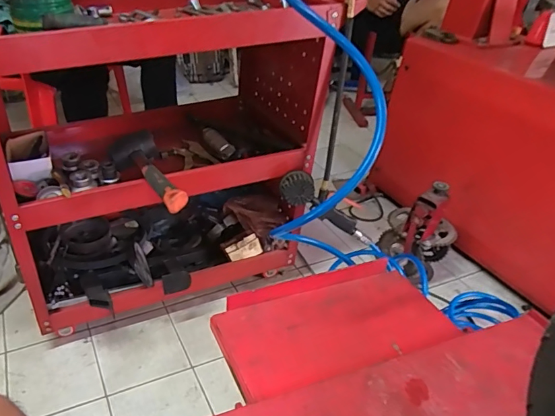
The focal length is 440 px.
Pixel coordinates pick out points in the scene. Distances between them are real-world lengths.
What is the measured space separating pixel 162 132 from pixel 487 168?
857mm

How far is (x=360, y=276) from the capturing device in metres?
0.810

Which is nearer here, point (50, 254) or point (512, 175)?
point (50, 254)

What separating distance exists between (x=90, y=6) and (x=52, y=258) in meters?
0.575

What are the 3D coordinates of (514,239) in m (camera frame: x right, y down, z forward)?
(0.616, 0.089, 1.319)

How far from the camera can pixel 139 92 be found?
2.114 m

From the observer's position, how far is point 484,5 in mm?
1316

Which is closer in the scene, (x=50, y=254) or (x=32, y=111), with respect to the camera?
(x=50, y=254)

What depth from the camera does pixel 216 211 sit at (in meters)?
1.211

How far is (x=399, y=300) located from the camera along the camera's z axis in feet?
2.573

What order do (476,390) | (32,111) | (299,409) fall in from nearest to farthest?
1. (299,409)
2. (476,390)
3. (32,111)

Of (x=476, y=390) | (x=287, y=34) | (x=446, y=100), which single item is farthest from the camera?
(x=446, y=100)

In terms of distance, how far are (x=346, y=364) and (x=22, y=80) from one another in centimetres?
128.7

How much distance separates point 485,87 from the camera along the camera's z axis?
4.026 feet

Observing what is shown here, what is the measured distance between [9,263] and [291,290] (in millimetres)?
872

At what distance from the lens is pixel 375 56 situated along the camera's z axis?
2.198 m

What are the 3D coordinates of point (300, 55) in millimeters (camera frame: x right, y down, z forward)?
(43, -347, 1043)

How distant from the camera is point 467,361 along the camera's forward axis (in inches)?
26.96

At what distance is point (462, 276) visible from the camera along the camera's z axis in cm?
131.7

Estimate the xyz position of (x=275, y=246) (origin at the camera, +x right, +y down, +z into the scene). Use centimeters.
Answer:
(-1.2, 10.0, 115.9)

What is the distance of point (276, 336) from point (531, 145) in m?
0.844

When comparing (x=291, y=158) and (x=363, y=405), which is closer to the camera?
(x=363, y=405)

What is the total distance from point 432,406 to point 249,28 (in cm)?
64.7
